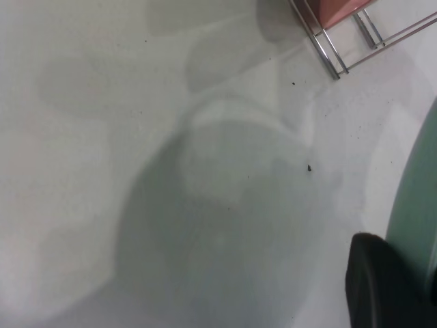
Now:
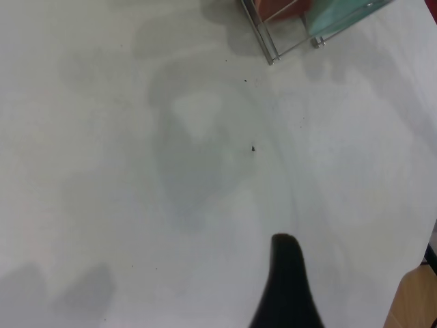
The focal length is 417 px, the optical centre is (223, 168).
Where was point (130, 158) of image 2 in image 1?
[164, 189]
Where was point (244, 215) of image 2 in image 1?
[305, 255]
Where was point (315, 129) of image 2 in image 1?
[372, 139]
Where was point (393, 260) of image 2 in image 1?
out of view
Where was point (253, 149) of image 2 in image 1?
[309, 168]
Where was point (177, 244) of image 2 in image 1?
[229, 305]
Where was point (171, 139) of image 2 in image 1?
[213, 161]
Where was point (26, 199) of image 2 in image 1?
[23, 261]
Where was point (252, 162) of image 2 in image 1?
[309, 185]
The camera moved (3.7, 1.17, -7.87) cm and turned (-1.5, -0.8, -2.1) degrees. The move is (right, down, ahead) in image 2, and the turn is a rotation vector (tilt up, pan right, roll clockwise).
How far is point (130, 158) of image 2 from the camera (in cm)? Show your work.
In image 1: (164, 189)
Lens distortion: small
With the camera's turn undone = (164, 189) rotated by (1.5, 0.8, 2.1) degrees = (169, 176)
Parallax in x = 169 - 130 = 39 px
Pixels from centre = 169 - 223 = -54 px
Depth = (focal length * move right - pixels from centre * move ahead) / parallax = (417 * 3.7 - (-54) * (-7.87)) / 39 = (1542.9 - 424.98) / 39 = 1117.92 / 39 = 28.7 cm
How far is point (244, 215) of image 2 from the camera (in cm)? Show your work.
In image 1: (305, 255)
Lens distortion: small
With the camera's turn undone = (305, 255) rotated by (1.5, 0.8, 2.1) degrees = (308, 247)
Parallax in x = 308 - 244 = 64 px
Pixels from centre = 308 - 223 = 85 px
Depth = (focal length * move right - pixels from centre * move ahead) / parallax = (417 * 3.7 - 85 * (-7.87)) / 64 = (1542.9 - (-668.95)) / 64 = 2211.85 / 64 = 34.6 cm
